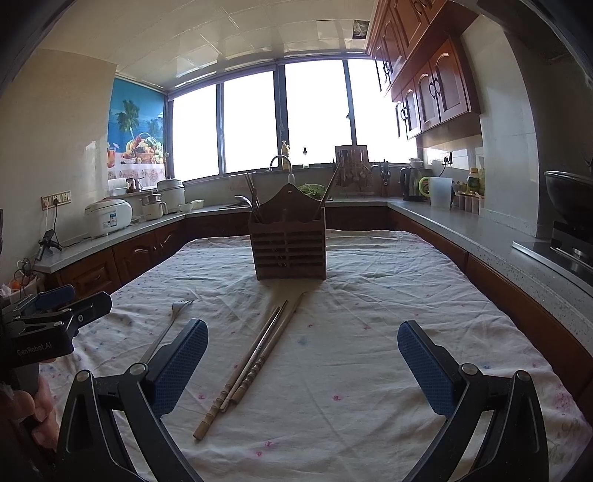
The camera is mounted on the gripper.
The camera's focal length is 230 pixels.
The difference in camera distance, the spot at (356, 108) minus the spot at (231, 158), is -0.32 meters.
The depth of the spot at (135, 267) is 1.04 meters.
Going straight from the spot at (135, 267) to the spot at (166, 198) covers 0.85 meters.
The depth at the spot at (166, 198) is 1.66 meters.
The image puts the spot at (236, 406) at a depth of 0.17 meters.
